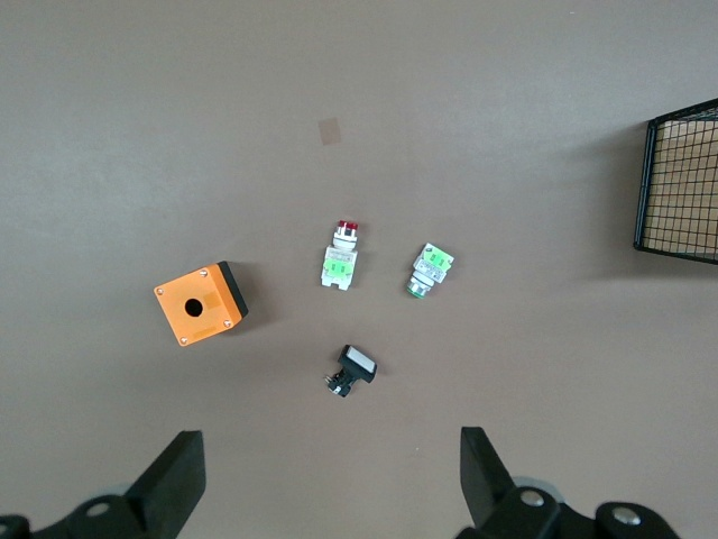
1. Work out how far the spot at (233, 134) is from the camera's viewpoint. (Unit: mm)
Roughly 531mm.
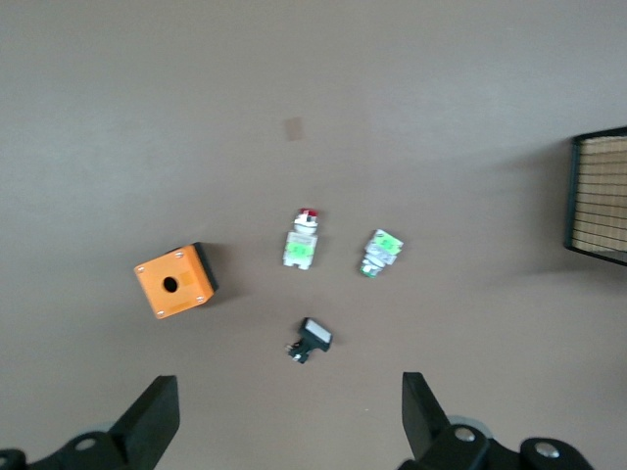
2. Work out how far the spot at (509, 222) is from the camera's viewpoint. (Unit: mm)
Roughly 534mm.
